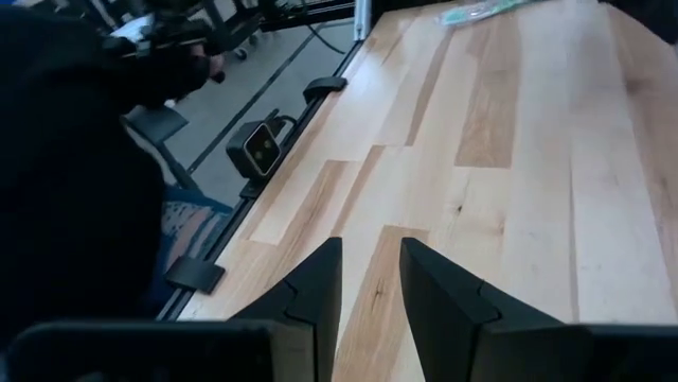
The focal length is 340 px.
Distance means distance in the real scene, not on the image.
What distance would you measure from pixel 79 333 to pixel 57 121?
0.417m

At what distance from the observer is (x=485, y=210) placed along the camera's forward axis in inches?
10.38

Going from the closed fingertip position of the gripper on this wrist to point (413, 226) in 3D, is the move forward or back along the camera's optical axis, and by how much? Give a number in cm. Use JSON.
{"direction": "forward", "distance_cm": 16.3}

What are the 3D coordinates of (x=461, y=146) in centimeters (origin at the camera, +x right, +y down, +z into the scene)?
(11.4, -4.3, 32.1)

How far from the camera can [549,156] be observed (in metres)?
0.282

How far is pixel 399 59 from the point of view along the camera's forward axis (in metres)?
0.478

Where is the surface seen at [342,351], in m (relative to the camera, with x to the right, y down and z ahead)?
(0.002, 0.101, 0.218)

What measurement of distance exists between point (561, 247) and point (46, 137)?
0.460m

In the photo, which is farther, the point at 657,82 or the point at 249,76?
the point at 249,76

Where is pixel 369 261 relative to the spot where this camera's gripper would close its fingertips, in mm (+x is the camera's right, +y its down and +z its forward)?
(12, 34, 151)

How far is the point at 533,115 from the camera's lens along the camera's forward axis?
0.322 m

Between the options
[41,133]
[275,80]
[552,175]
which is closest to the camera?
[552,175]

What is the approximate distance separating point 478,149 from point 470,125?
0.037m

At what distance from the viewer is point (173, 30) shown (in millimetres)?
391

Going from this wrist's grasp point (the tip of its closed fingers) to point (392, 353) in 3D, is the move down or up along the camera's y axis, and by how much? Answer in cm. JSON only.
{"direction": "down", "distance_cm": 8.0}

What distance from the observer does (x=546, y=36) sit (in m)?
0.412

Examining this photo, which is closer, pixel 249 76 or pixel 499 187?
pixel 499 187

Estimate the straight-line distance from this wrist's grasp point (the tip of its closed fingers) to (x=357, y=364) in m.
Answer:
0.134

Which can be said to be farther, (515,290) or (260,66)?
(260,66)

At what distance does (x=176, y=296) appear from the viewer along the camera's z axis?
11.46 inches

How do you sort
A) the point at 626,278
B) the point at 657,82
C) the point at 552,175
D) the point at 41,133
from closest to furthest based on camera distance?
the point at 626,278, the point at 552,175, the point at 657,82, the point at 41,133

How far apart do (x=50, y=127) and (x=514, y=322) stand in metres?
0.437

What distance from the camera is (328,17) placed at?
679 millimetres

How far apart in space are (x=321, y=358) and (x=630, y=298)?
212 millimetres

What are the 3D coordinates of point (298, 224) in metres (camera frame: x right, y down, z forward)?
(-0.037, 0.029, 0.310)

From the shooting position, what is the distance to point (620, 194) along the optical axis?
24.0cm

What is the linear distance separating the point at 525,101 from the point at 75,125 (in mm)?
465
